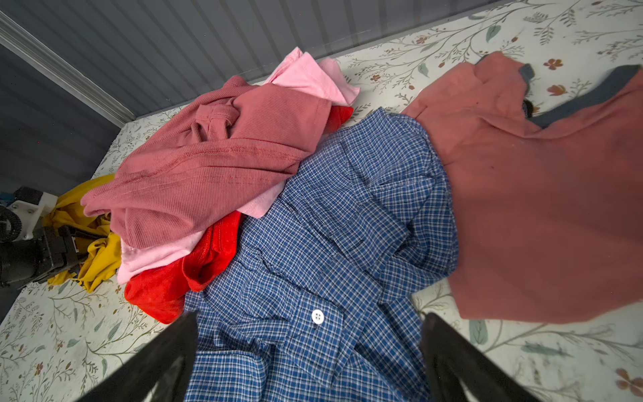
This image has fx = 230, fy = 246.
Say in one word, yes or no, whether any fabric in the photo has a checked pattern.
Yes
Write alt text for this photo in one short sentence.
Clothes in several colours lie on a surface with a leafy floral print.
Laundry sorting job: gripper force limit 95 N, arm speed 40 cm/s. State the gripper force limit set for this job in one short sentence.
The gripper force limit is 95 N.
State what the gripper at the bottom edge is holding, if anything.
Nothing clearly held
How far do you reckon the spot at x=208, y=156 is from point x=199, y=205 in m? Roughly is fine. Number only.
0.05
